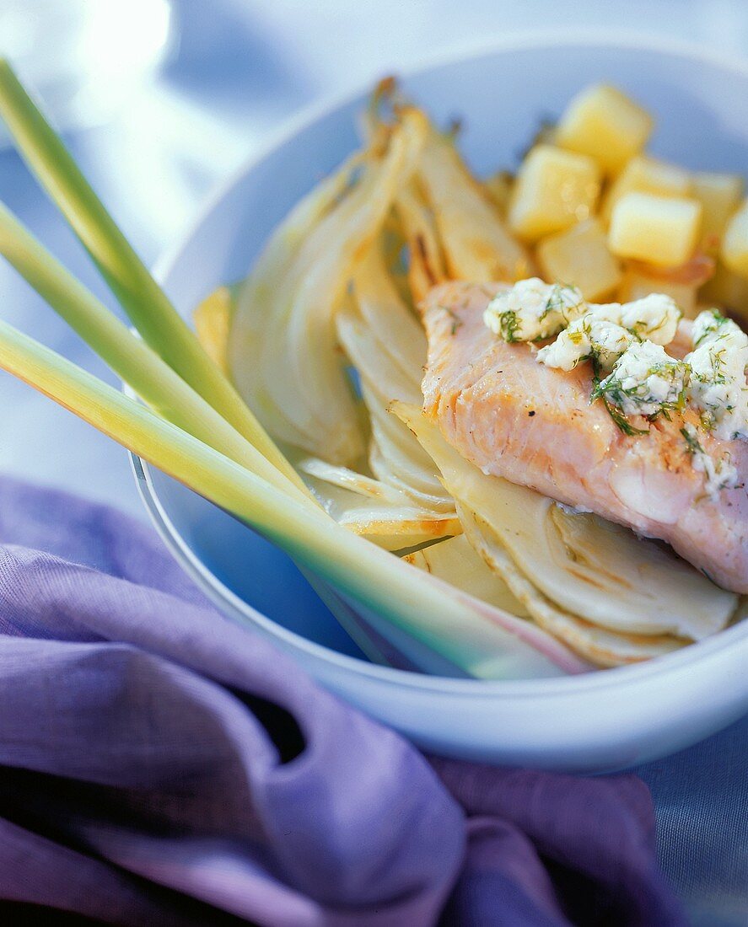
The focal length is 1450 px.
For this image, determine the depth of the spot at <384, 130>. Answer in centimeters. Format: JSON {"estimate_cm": 43.6}
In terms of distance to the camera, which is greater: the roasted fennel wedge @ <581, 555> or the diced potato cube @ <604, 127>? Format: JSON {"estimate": "diced potato cube"}
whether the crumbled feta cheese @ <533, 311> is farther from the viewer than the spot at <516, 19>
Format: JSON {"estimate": false}
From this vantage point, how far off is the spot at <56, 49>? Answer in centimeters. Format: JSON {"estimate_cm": 52.8}
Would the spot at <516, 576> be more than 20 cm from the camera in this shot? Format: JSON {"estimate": true}
